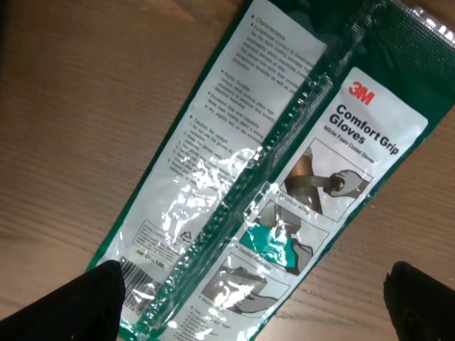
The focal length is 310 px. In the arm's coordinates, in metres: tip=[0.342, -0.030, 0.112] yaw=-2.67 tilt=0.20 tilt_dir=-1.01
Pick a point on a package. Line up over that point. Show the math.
Package: pixel (339, 72)
Spot straight below the gripper: (254, 180)
Error right in the picture ~ 0.048 m
Error up in the picture ~ 0.065 m
Picture right, in the arm's axes = (cos(yaw), sin(yaw)) = (cos(-2.67), sin(-2.67)) = (-0.891, -0.454)
Picture up, in the arm's axes = (-sin(yaw), cos(yaw)) = (0.454, -0.891)
Move = error right * picture right + error up * picture up = 0.048 * (-0.891, -0.454) + 0.065 * (0.454, -0.891) = (-0.013, -0.080) m
Goal = tip + move = (0.342, -0.030) + (-0.013, -0.080) = (0.329, -0.110) m
Distance to move = sqrt((-0.013)**2 + (-0.080)**2) = 0.081 m
Lined up to begin with (within 0.02 m)? 0.081 >= 0.02, so no
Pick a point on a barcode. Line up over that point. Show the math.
Barcode: pixel (141, 286)
Spot straight below the gripper: (254, 180)
Error right in the picture ~ -0.080 m
Error up in the picture ~ -0.083 m
Picture right, in the arm's axes = (cos(yaw), sin(yaw)) = (cos(-2.67), sin(-2.67)) = (-0.891, -0.454)
Picture up, in the arm's axes = (-sin(yaw), cos(yaw)) = (0.454, -0.891)
Move = error right * picture right + error up * picture up = -0.080 * (-0.891, -0.454) + (-0.083) * (0.454, -0.891) = (0.034, 0.110) m
Goal = tip + move = (0.342, -0.030) + (0.034, 0.110) = (0.376, 0.080) m
Distance to move = sqrt(0.034**2 + 0.110**2) = 0.115 m
Lined up to begin with (within 0.02 m)? 0.115 >= 0.02, so no
